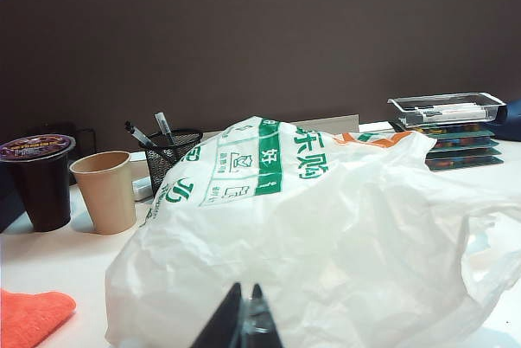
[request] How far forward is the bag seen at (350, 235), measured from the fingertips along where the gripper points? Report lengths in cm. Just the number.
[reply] 15.1
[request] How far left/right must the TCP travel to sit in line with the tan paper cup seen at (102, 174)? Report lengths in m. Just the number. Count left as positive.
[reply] 0.216
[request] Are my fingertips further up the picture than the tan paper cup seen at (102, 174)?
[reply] no
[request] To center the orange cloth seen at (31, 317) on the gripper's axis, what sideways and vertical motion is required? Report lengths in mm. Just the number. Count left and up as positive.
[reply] [217, -227]
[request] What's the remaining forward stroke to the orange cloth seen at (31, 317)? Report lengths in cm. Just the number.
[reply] 16.3
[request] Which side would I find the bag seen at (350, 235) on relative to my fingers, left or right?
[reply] right
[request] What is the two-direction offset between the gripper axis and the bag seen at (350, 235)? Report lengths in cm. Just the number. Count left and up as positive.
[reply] [-5.6, -11.7]
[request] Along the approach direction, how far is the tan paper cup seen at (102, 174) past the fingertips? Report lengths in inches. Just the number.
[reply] 13.2
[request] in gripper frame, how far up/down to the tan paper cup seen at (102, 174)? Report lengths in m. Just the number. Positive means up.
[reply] -0.190
